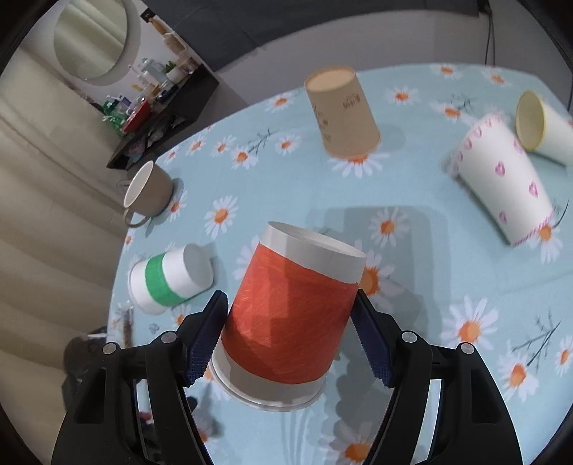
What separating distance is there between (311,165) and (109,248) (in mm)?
1147

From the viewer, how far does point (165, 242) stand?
32.6 cm

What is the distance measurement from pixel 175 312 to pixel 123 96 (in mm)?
1144

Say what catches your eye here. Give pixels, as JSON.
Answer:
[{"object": "heart-print cup", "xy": [509, 186]}]

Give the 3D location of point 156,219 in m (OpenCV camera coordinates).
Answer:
(-0.250, -0.036, 0.373)

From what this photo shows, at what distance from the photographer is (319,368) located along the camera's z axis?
0.097 metres

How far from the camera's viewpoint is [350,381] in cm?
14.2

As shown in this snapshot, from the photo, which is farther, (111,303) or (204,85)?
(204,85)

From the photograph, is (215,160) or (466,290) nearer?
(466,290)

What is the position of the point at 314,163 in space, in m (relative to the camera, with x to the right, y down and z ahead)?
(0.033, -0.087, 0.244)

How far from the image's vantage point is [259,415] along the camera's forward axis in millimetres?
159

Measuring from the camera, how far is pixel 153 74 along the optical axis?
0.650 metres

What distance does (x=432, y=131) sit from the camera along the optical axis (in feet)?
0.616

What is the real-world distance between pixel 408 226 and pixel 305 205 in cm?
10.6

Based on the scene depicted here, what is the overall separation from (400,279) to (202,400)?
0.244 metres

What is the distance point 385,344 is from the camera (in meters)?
0.070

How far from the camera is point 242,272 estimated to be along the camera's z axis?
231 mm

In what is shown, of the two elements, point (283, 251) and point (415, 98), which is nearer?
point (283, 251)
